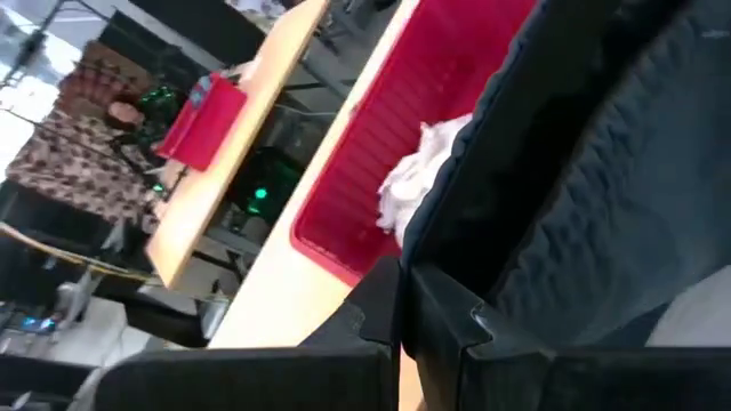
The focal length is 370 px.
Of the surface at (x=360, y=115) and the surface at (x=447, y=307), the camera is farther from the surface at (x=360, y=115).
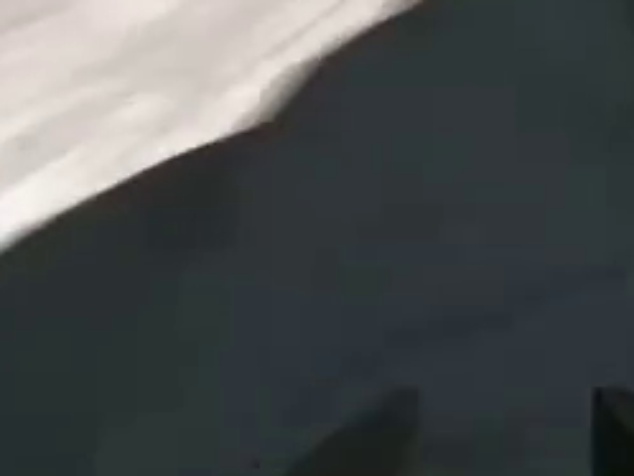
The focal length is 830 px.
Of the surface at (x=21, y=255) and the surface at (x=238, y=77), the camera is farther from the surface at (x=238, y=77).
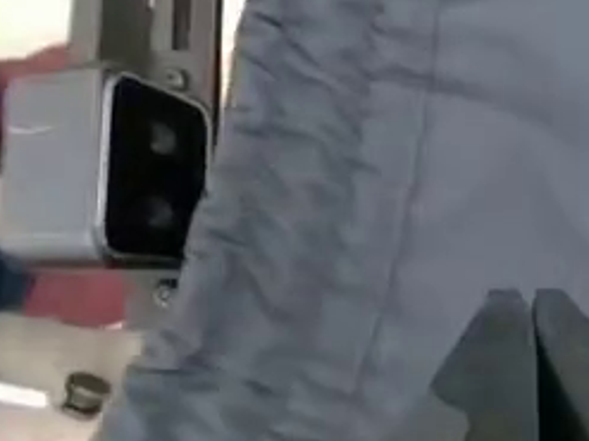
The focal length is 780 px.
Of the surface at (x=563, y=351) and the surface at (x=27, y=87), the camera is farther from the surface at (x=27, y=87).
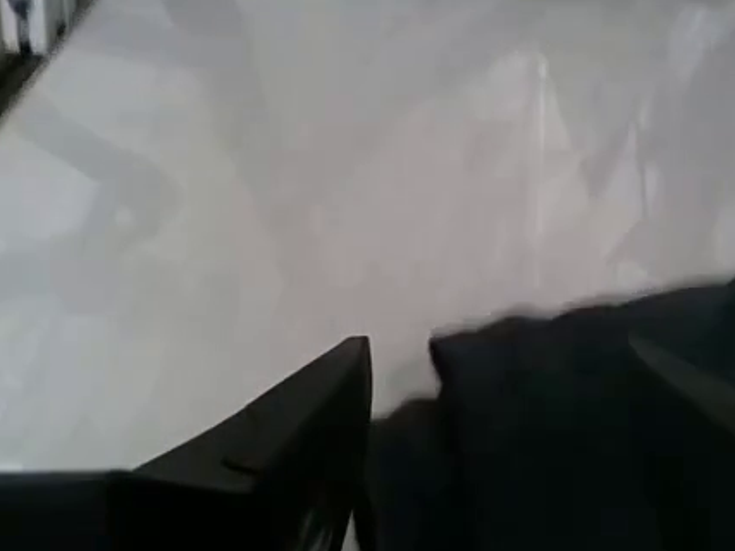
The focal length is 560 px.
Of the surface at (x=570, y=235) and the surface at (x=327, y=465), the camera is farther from the surface at (x=570, y=235).
